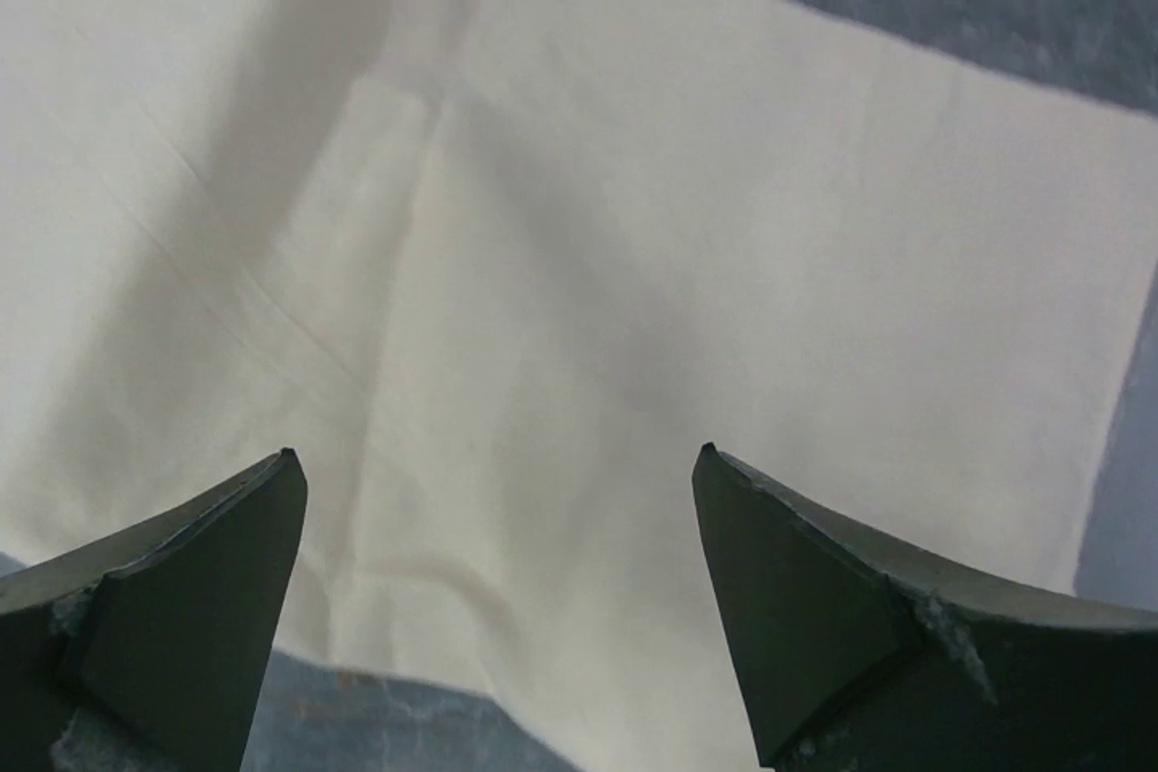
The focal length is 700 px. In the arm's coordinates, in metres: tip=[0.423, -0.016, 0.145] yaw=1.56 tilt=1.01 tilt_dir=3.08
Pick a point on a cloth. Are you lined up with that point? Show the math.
Cloth: pixel (491, 248)
Spot straight below the gripper: (474, 468)
Gap right in the picture ≈ 0.007 m
Gap up in the picture ≈ 0.091 m
Picture right, in the arm's axes = (cos(yaw), sin(yaw)) = (cos(1.56), sin(1.56)) = (0.011, 1.000)
Picture up, in the arm's axes = (-sin(yaw), cos(yaw)) = (-1.000, 0.011)
Move = gap right × picture right + gap up × picture up = 0.007 × (0.011, 1.000) + 0.091 × (-1.000, 0.011) = (-0.091, 0.008) m
New position = tip + move = (0.423, -0.016) + (-0.091, 0.008) = (0.332, -0.008) m
Length of the move = √((-0.091)² + 0.008²) = 0.091 m
Lined up (within 0.02 m)? 0.091 ≥ 0.02, so no
